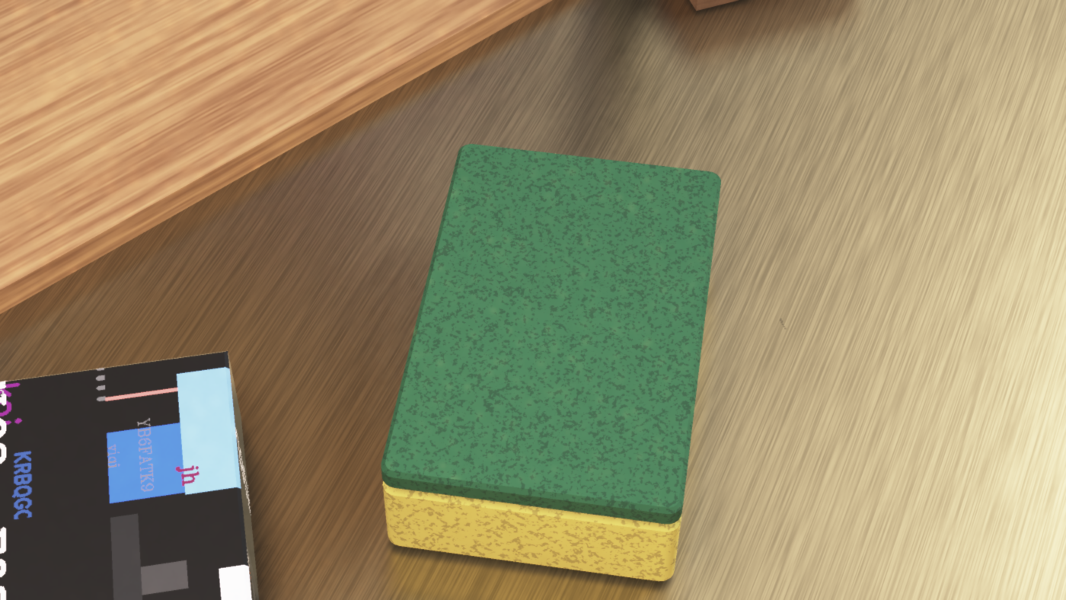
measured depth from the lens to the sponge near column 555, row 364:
404 mm
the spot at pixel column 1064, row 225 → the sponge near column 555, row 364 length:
155 mm
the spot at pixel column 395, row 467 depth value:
386 mm
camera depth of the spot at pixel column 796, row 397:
437 mm
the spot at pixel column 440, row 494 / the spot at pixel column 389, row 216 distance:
106 mm
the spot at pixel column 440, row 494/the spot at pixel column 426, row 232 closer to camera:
The spot at pixel column 440, row 494
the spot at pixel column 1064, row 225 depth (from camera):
473 mm
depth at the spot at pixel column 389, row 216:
473 mm
